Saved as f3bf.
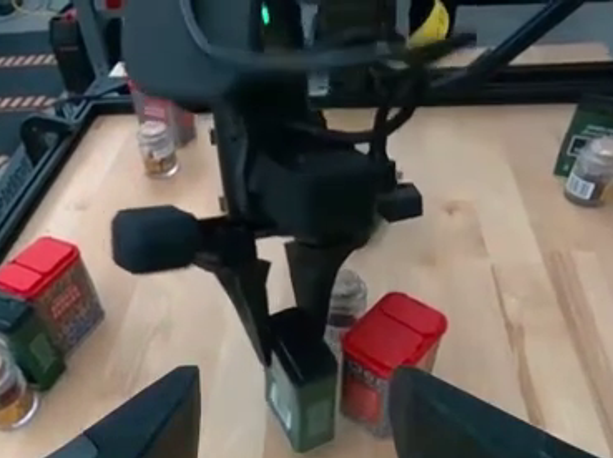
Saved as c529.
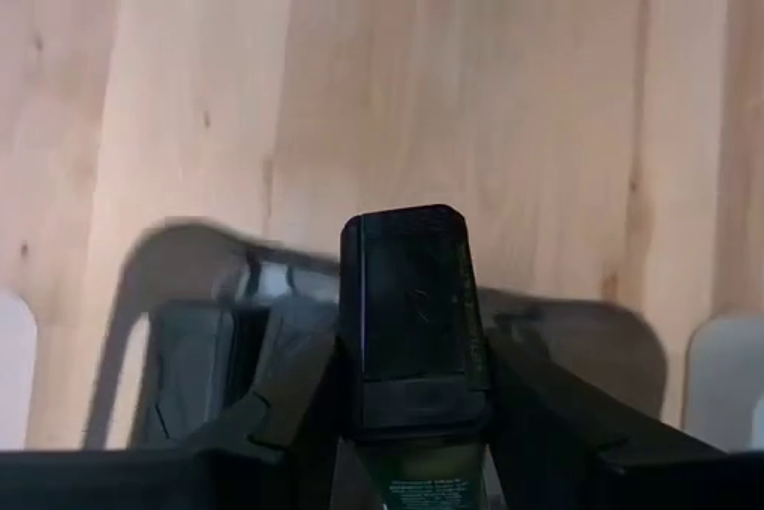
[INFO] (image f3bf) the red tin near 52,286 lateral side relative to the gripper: Left.
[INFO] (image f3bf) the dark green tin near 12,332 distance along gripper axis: 0.265 meters.
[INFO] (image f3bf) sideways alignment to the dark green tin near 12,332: Left: 0.179 meters.
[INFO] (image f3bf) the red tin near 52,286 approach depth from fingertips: 0.308 meters.
